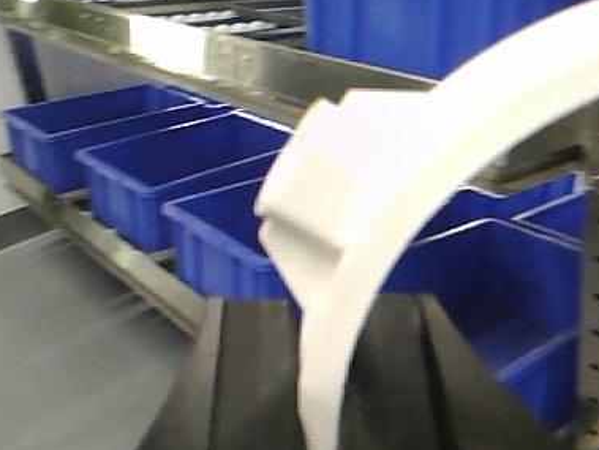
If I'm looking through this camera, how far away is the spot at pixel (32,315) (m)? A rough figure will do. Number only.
2.32

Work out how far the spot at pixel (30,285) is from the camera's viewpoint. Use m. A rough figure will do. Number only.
2.47

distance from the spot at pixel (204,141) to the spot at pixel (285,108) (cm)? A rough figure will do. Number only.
109

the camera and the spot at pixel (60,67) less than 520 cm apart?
Yes.

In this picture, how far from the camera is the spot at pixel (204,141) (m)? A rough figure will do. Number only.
2.02

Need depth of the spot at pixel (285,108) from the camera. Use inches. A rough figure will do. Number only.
38

